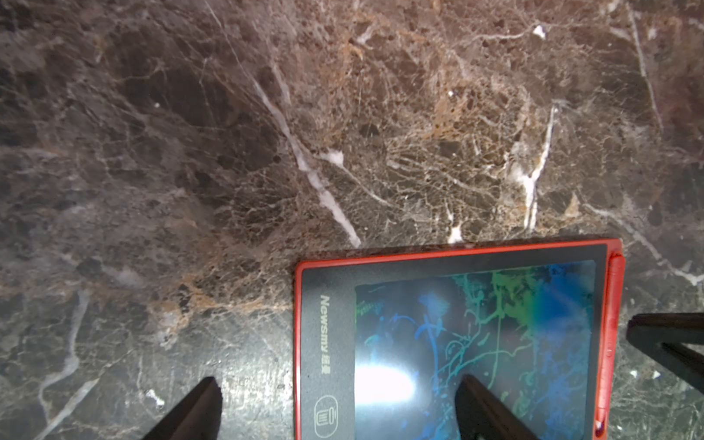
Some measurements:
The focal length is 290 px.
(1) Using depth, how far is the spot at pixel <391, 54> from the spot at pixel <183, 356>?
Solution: 16.1cm
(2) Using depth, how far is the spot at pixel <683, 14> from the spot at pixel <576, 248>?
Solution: 18.0cm
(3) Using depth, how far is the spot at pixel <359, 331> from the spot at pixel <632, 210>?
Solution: 21.5cm
